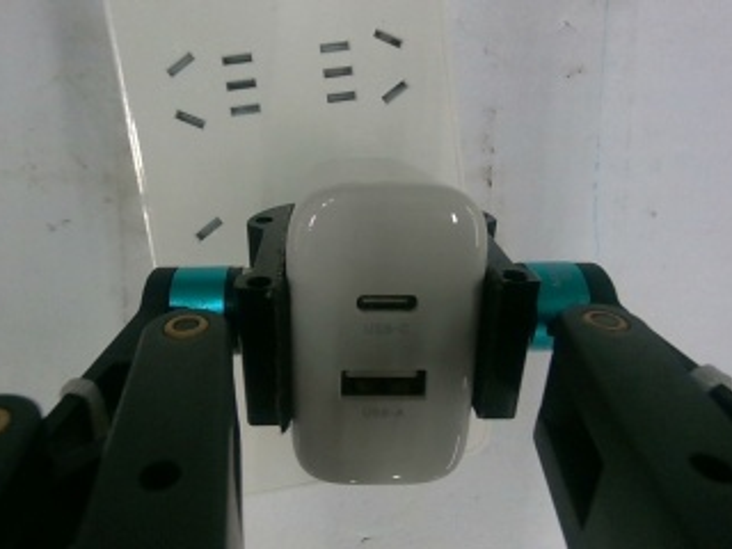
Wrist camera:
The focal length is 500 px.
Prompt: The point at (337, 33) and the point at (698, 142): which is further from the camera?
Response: point at (698, 142)

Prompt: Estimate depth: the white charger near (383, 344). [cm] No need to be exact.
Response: 8

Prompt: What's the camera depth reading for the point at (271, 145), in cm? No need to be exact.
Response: 13

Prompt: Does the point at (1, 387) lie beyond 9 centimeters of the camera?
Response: Yes

